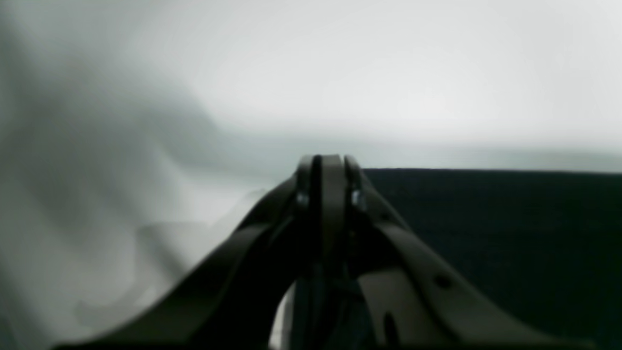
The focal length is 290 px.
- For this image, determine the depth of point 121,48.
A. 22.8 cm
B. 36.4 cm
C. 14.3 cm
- A.
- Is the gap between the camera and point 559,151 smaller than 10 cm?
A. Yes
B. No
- B.
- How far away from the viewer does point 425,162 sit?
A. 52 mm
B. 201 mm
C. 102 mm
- B.
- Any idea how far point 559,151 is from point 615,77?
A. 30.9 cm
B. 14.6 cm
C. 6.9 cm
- C.
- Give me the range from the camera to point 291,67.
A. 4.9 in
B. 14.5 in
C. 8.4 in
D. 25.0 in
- C.
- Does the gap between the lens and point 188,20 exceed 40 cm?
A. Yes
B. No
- B.
